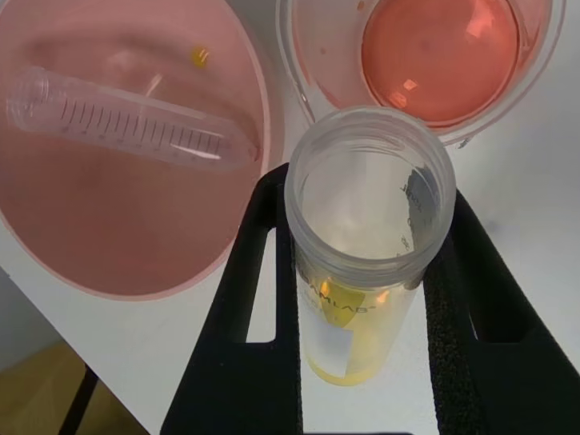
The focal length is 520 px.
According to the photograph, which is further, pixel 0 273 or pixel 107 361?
pixel 0 273

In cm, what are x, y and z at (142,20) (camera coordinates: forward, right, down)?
(25.7, -7.3, -9.9)

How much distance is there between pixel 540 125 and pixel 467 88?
3.7cm

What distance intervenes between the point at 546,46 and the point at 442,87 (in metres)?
0.11

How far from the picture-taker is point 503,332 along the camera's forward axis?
82 millimetres

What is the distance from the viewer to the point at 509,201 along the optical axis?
24.0cm

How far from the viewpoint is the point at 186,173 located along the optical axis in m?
0.29

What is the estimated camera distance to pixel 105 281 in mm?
240

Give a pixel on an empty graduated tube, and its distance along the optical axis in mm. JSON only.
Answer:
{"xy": [128, 122], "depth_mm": 252}

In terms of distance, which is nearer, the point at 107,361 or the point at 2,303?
the point at 107,361

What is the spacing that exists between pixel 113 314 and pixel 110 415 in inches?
49.76

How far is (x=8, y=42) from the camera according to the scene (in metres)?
0.24

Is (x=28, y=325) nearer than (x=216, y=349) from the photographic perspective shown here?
No

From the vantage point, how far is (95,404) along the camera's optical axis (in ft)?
4.76

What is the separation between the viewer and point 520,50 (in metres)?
0.22

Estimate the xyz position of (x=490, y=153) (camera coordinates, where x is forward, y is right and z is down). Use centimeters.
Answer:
(23.9, 9.5, -3.0)

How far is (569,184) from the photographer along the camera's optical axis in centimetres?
23.0

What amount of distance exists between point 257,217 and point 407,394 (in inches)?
8.03
